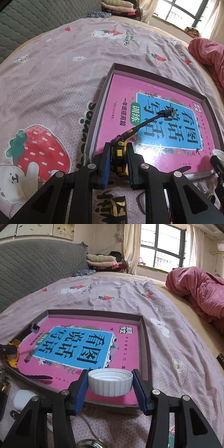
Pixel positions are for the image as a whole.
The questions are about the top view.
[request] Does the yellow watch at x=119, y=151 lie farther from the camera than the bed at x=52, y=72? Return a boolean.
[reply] False
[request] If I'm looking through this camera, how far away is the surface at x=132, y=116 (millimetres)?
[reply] Around 184 millimetres.
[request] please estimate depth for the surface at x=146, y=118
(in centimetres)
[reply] Maybe 18.5 centimetres.
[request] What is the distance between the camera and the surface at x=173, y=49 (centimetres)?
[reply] I'd say 49.1 centimetres.
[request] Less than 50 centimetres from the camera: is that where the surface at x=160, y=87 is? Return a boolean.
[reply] True
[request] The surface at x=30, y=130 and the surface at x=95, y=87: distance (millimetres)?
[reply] They're about 149 millimetres apart.
